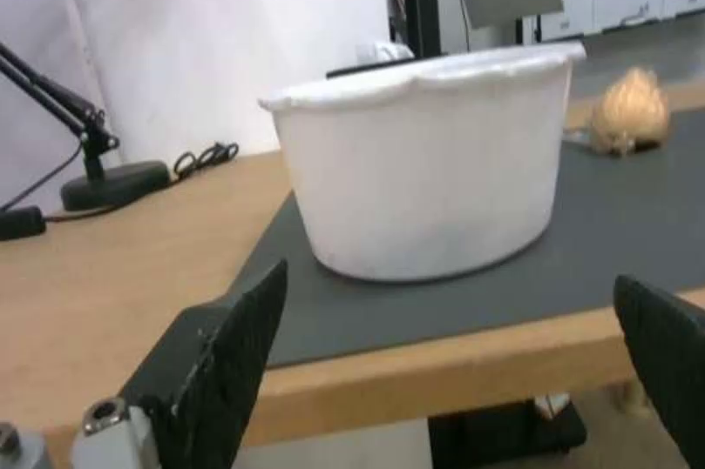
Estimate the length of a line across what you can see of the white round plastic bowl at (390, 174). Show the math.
True size ~ 19.0 cm
Edge pixels: (292, 189), (560, 150)
Apparent size = sqrt((560 - 292)**2 + (189 - 150)**2) = 271 px
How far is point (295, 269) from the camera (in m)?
0.348
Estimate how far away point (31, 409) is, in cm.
24.8
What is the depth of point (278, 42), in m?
0.787
